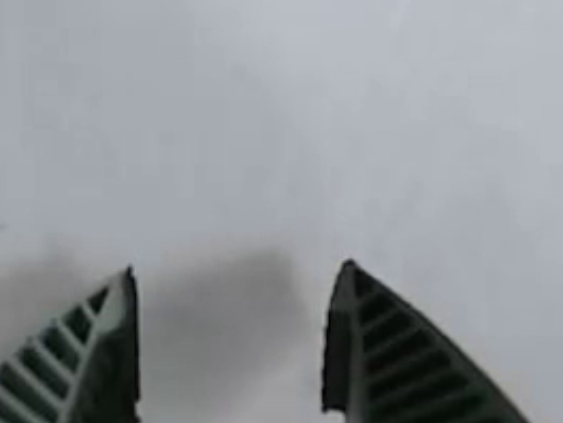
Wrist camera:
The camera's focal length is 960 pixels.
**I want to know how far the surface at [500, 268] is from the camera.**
14.4 cm.

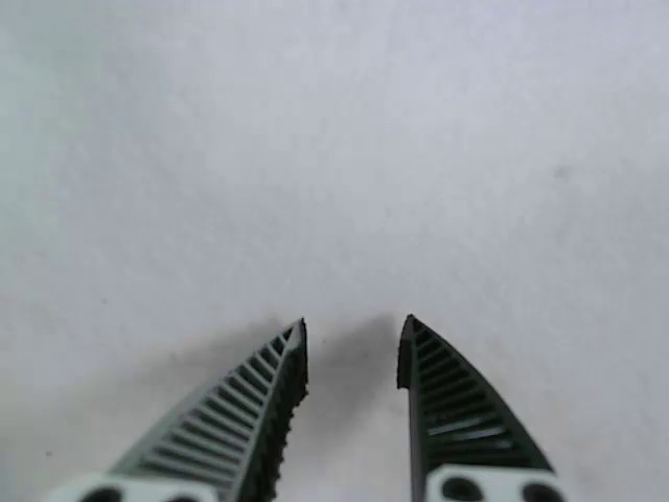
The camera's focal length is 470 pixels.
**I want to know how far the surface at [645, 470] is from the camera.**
13.5 cm.

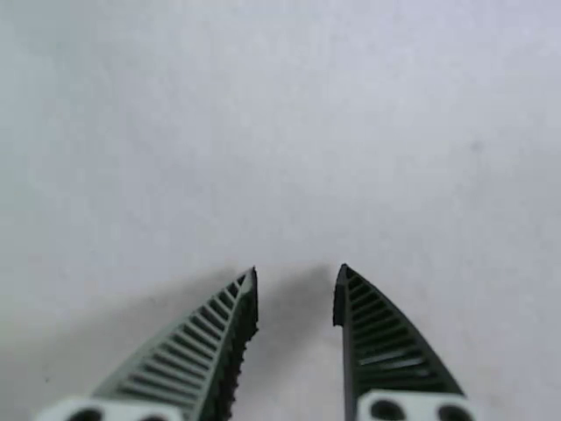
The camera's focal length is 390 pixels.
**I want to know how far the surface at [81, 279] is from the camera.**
12.6 cm.

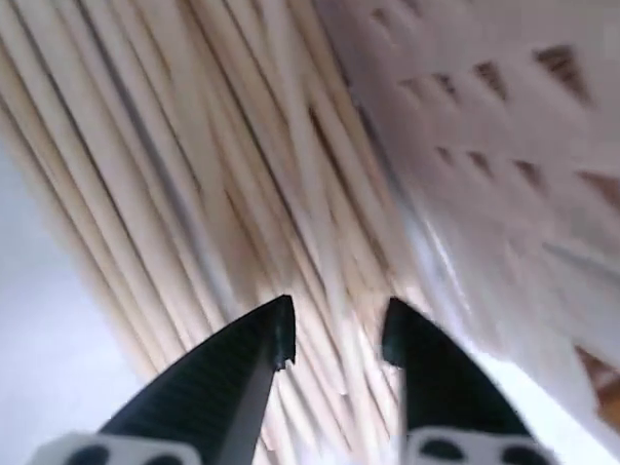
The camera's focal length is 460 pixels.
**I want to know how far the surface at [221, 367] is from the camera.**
10.1 cm.

